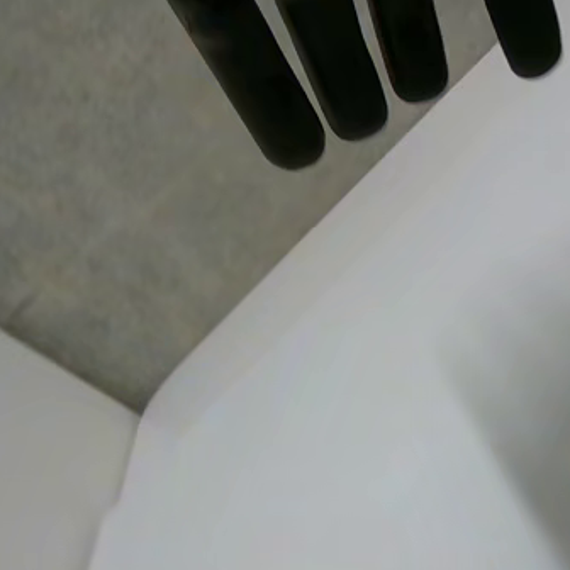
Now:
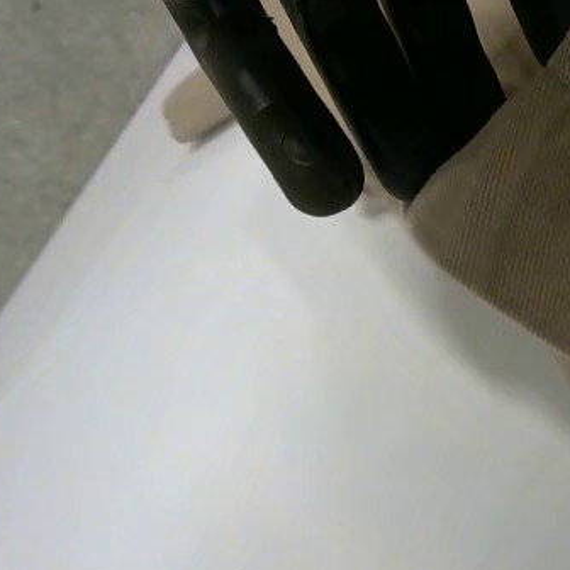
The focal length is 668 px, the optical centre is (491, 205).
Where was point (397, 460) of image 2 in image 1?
out of view
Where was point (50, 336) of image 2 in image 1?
[276, 343]
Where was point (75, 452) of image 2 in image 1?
[291, 450]
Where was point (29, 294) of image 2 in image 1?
[260, 301]
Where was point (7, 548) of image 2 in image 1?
[222, 516]
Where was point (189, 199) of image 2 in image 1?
[421, 254]
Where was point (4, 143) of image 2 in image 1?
[271, 172]
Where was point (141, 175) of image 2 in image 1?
[376, 222]
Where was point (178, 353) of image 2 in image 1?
[398, 389]
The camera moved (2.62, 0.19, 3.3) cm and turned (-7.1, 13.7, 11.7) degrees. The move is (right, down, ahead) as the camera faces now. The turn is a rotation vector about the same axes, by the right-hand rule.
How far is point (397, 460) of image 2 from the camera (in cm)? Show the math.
Match in image 1: out of view, so can't triangulate
Depth ≈ 17.0 cm
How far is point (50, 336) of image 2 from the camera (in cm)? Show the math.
Match in image 1: (276, 343)
Lens distortion: too large to triangulate
Depth ≈ 41.1 cm
